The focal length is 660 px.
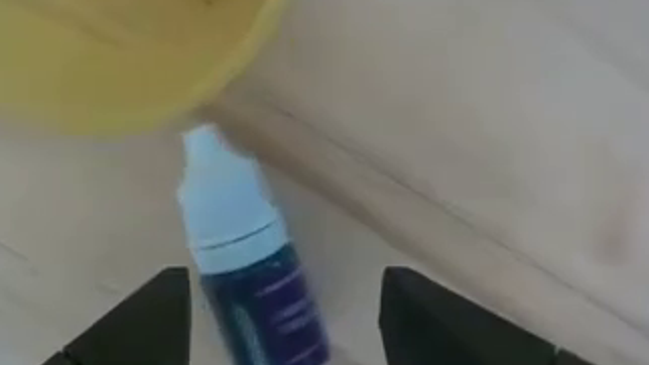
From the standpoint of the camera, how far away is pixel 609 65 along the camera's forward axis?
0.438 feet

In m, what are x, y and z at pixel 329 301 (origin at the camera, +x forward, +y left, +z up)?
(0.134, -0.001, -0.024)

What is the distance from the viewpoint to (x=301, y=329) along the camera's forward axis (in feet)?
0.41

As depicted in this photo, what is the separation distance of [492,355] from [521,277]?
0.06m

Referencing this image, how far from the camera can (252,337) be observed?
0.12 meters

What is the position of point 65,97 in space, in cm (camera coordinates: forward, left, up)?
(12.1, 5.0, 1.6)

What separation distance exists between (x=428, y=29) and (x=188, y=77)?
1.83 inches

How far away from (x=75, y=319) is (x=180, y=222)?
30 millimetres

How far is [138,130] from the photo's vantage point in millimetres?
124

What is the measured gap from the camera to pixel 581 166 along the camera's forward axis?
13.6cm

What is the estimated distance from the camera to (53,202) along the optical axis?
0.12m

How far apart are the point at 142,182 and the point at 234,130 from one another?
2.1cm

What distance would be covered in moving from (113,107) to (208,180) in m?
0.02

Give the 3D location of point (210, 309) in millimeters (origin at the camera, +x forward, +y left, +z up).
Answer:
(132, 23, -26)

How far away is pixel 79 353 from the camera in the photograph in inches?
2.81

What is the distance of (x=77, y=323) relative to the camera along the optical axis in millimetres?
128

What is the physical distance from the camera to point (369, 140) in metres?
0.13

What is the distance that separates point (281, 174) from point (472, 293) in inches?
1.79
